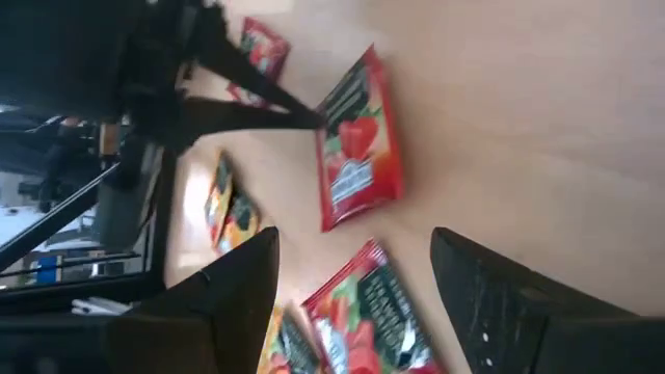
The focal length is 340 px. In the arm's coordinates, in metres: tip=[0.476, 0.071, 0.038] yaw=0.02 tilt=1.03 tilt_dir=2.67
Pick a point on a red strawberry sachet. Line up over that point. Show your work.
Red strawberry sachet: pixel (372, 343)
Where the gripper would land: (443, 236)
Offset right in the image ≈ -0.037 m
Offset up in the image ≈ -0.052 m
Image right, in the arm's axes = (cos(yaw), sin(yaw)) = (cos(0.02), sin(0.02)) = (1.000, 0.020)
Image up, in the arm's axes = (-sin(yaw), cos(yaw)) = (-0.020, 1.000)
Move = offset right × image right + offset up × image up = -0.037 × (1.000, 0.020) + (-0.052) × (-0.020, 1.000) = (-0.036, -0.053) m
Goal = tip + move = (0.476, 0.071) + (-0.036, -0.053) = (0.440, 0.018) m
Distance to move = √((-0.036)² + (-0.053)²) = 0.064 m
Lined up before moving (within 0.02 m)? 0.064 ≥ 0.02, so no
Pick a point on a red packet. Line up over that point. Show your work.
Red packet: pixel (361, 182)
Where the gripper would land: (443, 236)
Offset right in the image ≈ -0.041 m
Offset up in the image ≈ 0.024 m
Image right, in the arm's axes = (cos(yaw), sin(yaw)) = (cos(0.02), sin(0.02)) = (1.000, 0.020)
Image up, in the arm's axes = (-sin(yaw), cos(yaw)) = (-0.020, 1.000)
Move = offset right × image right + offset up × image up = -0.041 × (1.000, 0.020) + 0.024 × (-0.020, 1.000) = (-0.041, 0.023) m
Goal = tip + move = (0.476, 0.071) + (-0.041, 0.023) = (0.435, 0.094) m
Distance to move = √((-0.041)² + 0.023²) = 0.047 m
Lined up before moving (within 0.02 m)? 0.047 ≥ 0.02, so no
